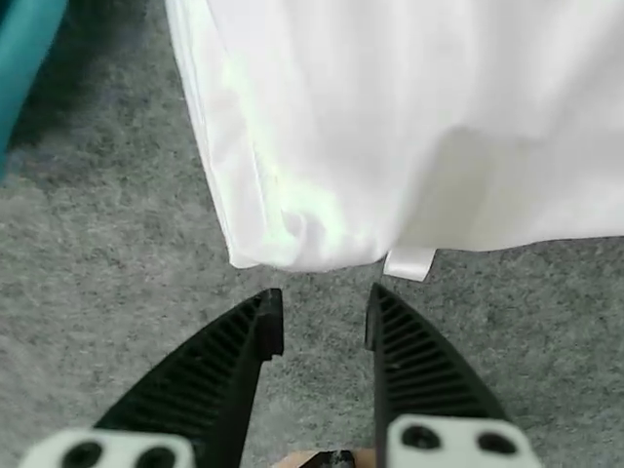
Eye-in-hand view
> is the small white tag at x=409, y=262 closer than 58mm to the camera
no
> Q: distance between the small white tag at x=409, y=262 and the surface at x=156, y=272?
approximately 83mm
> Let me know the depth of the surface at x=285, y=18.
approximately 101mm
